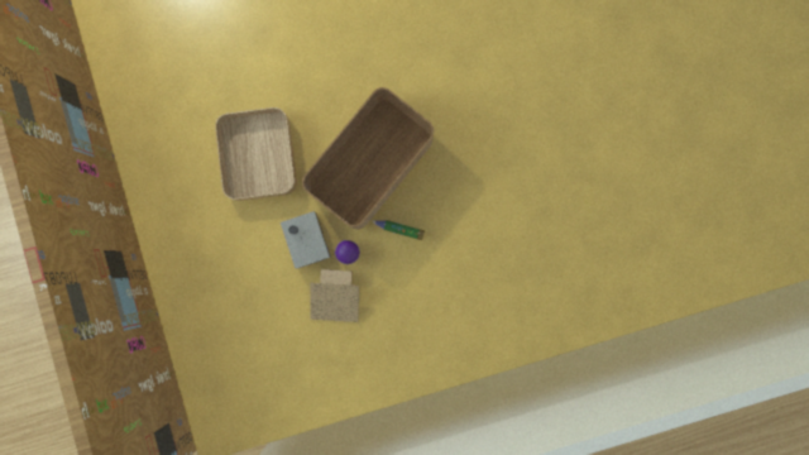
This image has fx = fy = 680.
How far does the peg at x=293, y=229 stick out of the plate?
Approx. 1.1 cm.
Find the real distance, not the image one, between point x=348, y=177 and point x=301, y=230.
Approx. 12.6 cm.
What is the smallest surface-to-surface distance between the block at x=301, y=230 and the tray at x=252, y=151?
Approx. 4.6 cm.
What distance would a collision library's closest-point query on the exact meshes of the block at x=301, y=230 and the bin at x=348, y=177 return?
Approx. 1.8 cm.
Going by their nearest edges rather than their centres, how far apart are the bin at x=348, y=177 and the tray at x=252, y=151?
Approx. 2.2 cm.
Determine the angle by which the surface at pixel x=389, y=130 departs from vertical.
Approx. 90 deg.
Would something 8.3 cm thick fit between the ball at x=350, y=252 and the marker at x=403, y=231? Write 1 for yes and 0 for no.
0
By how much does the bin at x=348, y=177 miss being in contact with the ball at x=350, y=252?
Approx. 2.1 cm.
